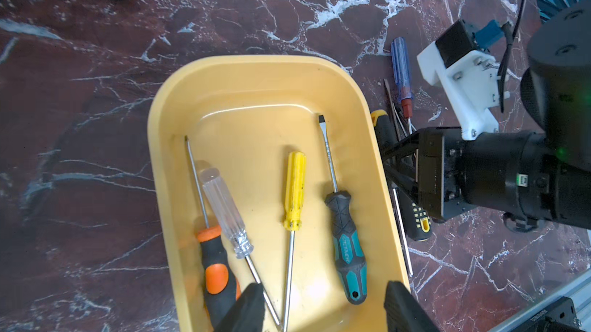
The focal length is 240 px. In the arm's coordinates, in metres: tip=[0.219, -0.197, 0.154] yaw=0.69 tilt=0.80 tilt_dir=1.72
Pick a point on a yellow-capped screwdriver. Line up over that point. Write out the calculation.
Yellow-capped screwdriver: pixel (378, 118)
Going straight down, the gripper lands at: (253, 244)
Error right in the image ≈ 0.140 m
Error up in the image ≈ 0.126 m
Image right, in the arm's axes = (cos(yaw), sin(yaw)) = (cos(0.69), sin(0.69)) = (0.771, 0.637)
Image up, in the arm's axes = (-sin(yaw), cos(yaw)) = (-0.637, 0.771)
Move = error right × image right + error up × image up = 0.140 × (0.771, 0.637) + 0.126 × (-0.637, 0.771) = (0.028, 0.186) m
New position = tip + move = (0.219, -0.197) + (0.028, 0.186) = (0.247, -0.011) m
Length of the move = √(0.028² + 0.186²) = 0.188 m
Lined up before the move (within 0.02 m)? 0.188 ≥ 0.02, so no
